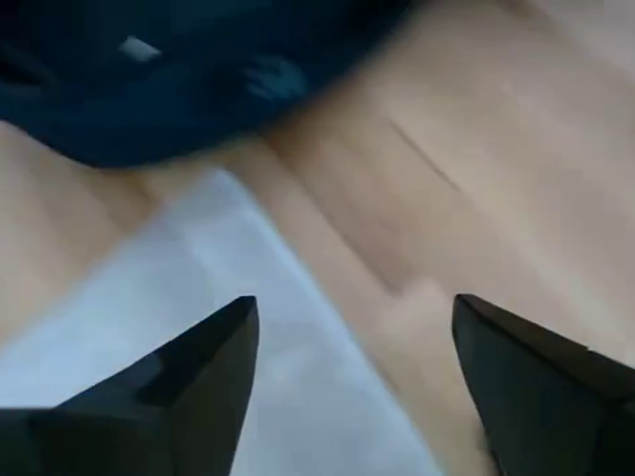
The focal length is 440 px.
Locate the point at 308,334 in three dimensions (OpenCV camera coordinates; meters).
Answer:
(-0.004, 0.046, 0.209)

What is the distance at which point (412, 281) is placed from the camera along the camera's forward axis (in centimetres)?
20.4

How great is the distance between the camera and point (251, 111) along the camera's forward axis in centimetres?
20.8

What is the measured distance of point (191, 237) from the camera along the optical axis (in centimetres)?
23.7

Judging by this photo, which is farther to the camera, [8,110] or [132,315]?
[132,315]

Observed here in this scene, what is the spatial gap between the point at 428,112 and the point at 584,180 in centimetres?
7.8

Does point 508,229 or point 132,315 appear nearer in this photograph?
point 508,229

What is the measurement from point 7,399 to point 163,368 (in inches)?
9.63

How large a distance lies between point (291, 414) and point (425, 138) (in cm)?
14.7

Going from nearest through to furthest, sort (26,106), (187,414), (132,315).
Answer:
(187,414) < (26,106) < (132,315)

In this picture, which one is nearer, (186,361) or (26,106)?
(186,361)

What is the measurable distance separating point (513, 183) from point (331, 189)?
8.7 cm

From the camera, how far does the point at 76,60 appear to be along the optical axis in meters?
0.290

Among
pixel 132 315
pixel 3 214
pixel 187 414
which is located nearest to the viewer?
pixel 187 414

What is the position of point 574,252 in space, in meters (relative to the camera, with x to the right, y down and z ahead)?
(0.112, 0.006, 0.189)

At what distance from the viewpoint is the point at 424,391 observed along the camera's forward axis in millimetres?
192

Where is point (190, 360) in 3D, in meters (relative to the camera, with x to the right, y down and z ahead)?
(-0.020, 0.019, 0.069)

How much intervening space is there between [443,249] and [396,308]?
0.035m

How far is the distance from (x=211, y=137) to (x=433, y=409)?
0.164 metres

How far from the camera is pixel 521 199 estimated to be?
0.656 ft

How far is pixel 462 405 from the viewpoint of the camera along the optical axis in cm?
18.7

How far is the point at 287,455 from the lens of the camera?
0.636ft

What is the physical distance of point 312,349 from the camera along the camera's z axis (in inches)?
8.15
